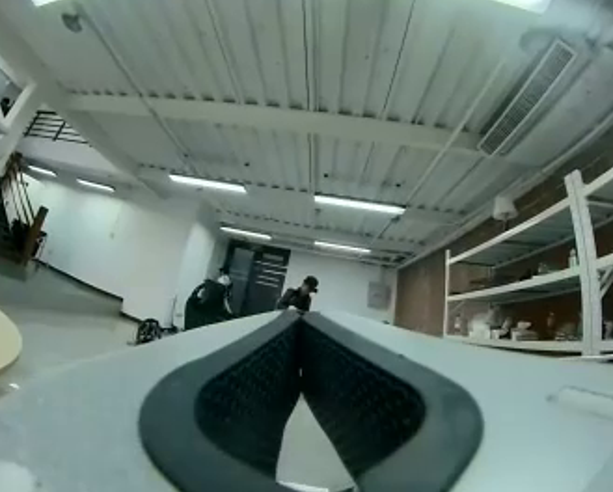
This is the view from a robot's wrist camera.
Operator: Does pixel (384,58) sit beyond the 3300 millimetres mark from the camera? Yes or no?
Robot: no
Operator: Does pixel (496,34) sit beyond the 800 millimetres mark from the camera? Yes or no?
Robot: yes
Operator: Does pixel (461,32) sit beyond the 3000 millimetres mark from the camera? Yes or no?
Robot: no
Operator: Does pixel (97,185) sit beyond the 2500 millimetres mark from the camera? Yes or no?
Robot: yes
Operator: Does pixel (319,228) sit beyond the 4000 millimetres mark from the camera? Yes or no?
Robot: yes
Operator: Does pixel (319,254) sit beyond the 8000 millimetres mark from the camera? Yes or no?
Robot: no
